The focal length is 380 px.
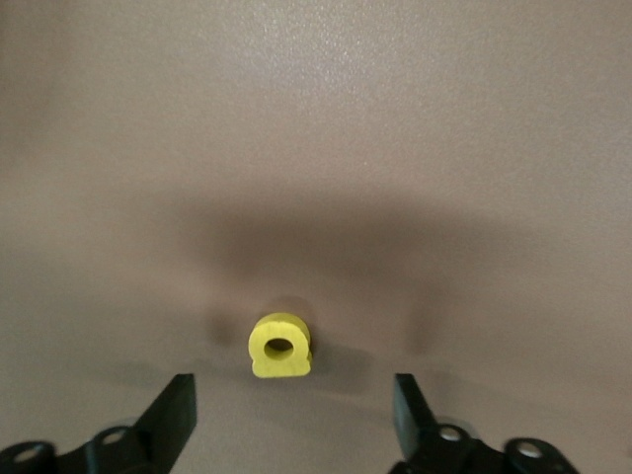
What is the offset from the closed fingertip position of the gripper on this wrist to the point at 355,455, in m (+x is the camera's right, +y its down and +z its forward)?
(0.027, 0.034, 0.007)

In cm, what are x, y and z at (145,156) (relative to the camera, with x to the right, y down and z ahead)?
(-6.4, -3.1, 14.1)

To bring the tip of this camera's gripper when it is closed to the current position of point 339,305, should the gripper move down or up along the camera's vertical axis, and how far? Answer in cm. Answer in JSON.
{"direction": "up", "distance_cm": 3.7}

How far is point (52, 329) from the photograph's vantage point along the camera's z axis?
16.0 centimetres

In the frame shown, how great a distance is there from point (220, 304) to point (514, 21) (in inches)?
5.77

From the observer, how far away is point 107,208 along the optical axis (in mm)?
146

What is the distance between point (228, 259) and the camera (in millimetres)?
150

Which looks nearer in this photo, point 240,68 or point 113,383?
point 240,68

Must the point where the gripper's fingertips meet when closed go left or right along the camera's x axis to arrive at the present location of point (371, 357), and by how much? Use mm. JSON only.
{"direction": "right", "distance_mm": 32}

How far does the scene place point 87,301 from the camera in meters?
0.156

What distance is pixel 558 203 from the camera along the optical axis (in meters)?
0.140

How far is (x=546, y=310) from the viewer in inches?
5.92

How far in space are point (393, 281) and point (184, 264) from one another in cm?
8.3

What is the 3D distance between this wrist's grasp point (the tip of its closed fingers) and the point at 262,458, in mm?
41

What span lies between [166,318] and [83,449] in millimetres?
56

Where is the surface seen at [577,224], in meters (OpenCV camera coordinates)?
(0.096, -0.006, 0.141)

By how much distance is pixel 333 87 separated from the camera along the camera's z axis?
132 mm

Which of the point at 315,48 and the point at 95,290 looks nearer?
the point at 315,48

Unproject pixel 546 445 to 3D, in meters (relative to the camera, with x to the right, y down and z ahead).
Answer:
(0.059, 0.053, 0.099)

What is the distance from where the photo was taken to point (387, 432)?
0.167m

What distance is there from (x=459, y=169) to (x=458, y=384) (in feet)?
0.293

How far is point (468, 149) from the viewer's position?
0.136m

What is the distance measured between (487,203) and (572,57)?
0.055 metres

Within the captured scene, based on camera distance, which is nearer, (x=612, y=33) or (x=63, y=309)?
(x=612, y=33)

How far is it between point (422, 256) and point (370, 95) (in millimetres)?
62
